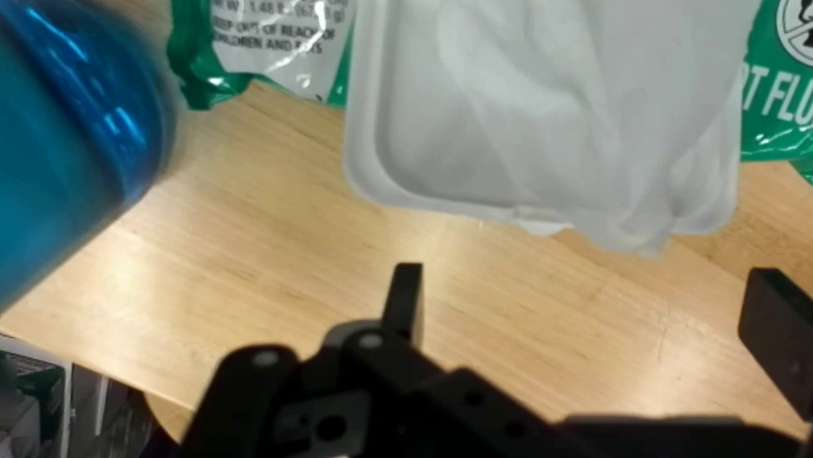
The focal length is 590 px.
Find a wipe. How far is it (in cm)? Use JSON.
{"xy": [593, 23], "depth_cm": 14.0}
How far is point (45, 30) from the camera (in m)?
0.18
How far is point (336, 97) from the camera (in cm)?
18.1
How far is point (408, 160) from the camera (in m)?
0.15
